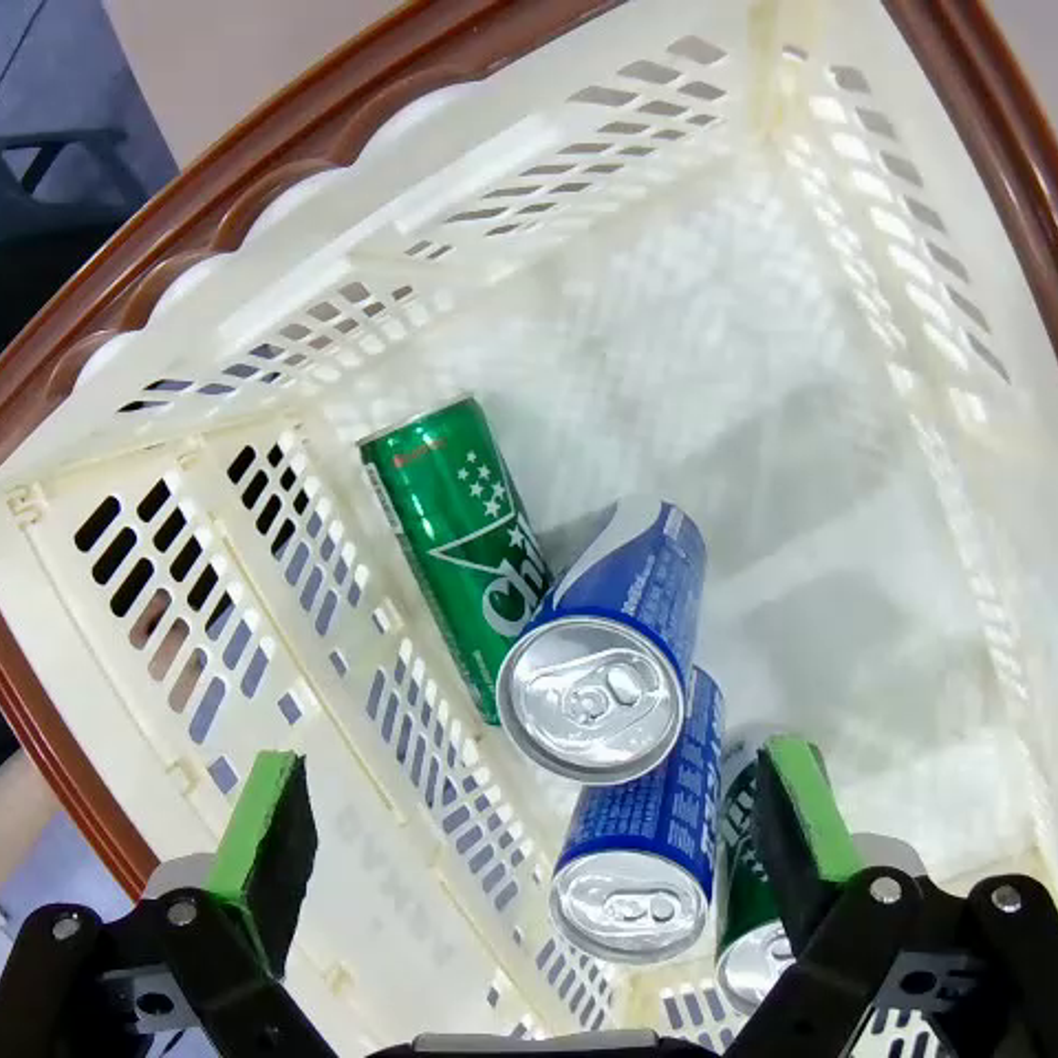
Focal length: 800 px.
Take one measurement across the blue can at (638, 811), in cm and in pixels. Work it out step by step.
Physical span ≈ 4.6 cm
Endpoints: (579, 804), (715, 821)
Apparent span = √((715 − 579)² + (821 − 804)²) = 137 px
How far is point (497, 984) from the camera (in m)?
0.30
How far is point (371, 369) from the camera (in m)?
0.33
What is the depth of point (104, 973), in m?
0.08
